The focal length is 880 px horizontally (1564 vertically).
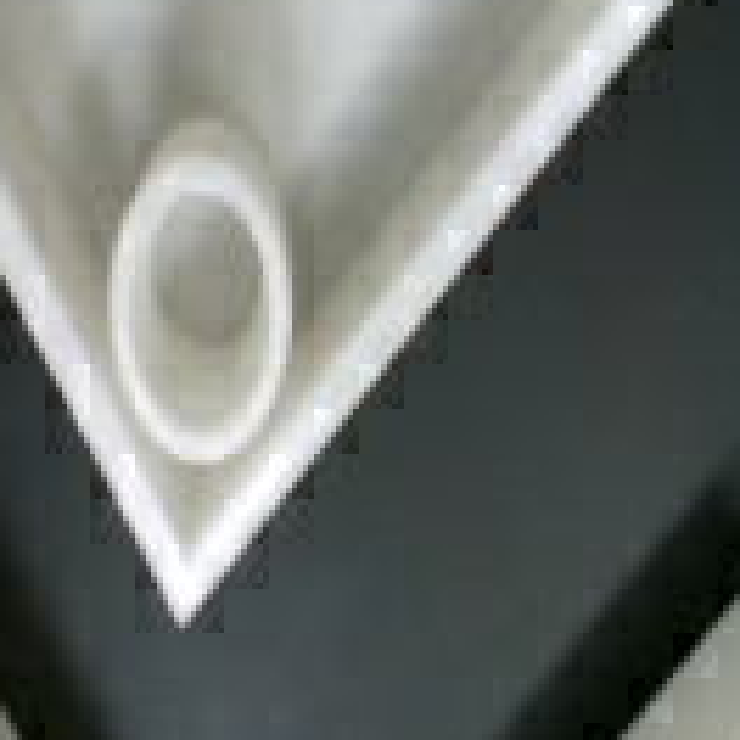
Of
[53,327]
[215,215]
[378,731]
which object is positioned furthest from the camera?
[378,731]

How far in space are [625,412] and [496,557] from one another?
0.03 metres

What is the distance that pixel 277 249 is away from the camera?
15.6 cm

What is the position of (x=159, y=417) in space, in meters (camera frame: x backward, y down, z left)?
(-0.157, 0.005, 0.038)

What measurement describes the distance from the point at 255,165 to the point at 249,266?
1.8 cm

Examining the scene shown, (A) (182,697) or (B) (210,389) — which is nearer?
(B) (210,389)

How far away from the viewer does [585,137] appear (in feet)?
0.61

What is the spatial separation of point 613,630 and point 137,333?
115 millimetres

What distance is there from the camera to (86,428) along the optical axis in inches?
6.10

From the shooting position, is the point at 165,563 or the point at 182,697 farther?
the point at 182,697

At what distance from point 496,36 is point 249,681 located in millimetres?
95

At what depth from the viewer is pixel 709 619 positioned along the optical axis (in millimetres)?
208

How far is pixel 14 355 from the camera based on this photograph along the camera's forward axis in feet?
0.59

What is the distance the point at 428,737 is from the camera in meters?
0.21

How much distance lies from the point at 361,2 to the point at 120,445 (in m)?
0.07

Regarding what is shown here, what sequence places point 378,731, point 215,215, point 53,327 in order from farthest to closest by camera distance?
point 378,731
point 215,215
point 53,327

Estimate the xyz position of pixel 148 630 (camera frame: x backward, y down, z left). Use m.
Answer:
(-0.194, 0.032, 0.049)

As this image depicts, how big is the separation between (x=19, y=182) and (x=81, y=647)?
64 millimetres

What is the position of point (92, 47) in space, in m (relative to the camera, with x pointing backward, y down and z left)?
(-0.171, -0.036, 0.055)

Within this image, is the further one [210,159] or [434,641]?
[434,641]

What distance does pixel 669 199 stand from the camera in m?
0.19

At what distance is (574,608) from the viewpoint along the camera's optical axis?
0.669 ft

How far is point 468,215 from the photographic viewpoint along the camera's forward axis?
15.7 cm
